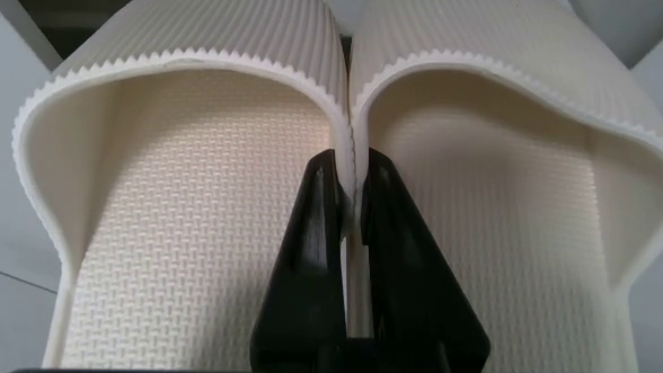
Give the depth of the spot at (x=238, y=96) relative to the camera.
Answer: 0.206 meters.
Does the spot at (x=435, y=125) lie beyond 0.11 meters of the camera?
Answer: Yes.
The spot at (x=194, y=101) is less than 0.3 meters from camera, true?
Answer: Yes.
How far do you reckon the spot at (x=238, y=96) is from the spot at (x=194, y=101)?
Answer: 0.024 meters.
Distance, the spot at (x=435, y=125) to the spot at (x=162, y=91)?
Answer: 0.149 meters.
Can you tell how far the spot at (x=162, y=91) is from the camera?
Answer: 0.197 meters.
